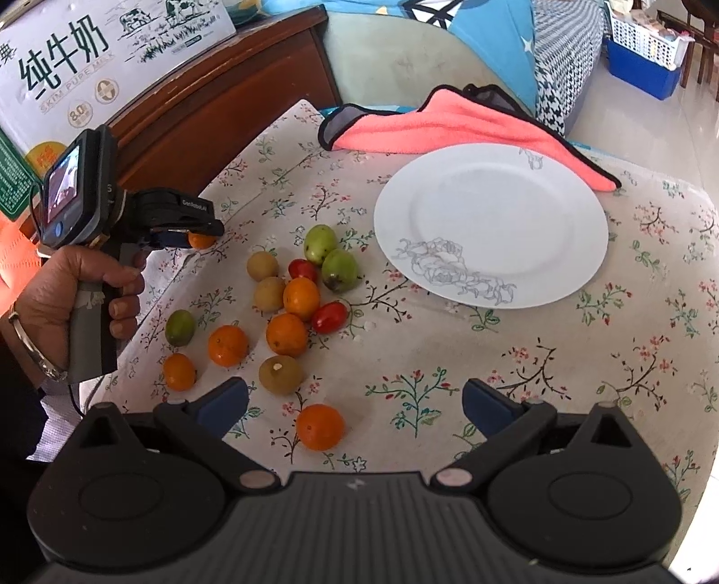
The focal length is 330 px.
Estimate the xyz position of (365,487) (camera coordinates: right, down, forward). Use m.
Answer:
(0.002, 0.034, 0.054)

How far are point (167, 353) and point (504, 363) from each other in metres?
0.293

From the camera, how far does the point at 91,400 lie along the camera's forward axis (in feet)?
0.936

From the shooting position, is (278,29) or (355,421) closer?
(355,421)

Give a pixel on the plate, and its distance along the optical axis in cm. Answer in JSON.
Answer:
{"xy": [489, 224], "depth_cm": 26.4}

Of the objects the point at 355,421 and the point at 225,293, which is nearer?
the point at 355,421

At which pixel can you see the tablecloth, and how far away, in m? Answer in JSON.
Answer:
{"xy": [449, 368], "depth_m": 0.211}

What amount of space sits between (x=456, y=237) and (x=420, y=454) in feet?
0.562

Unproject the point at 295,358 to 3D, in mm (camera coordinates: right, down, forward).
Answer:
(-44, 42, 246)

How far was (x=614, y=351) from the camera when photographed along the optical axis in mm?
182

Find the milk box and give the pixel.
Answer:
[90, 59]

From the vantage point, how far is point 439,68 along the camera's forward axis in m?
0.357

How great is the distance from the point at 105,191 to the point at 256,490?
0.217 m

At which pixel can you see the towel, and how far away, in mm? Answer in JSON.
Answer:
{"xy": [449, 128], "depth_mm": 328}

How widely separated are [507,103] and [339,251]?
0.974ft

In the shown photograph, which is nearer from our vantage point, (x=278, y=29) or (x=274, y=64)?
(x=278, y=29)

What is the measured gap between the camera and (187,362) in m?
0.251

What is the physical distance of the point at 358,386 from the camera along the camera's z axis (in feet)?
0.728

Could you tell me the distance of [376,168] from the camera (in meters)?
0.354

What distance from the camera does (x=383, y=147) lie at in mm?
363

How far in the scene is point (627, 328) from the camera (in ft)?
0.612
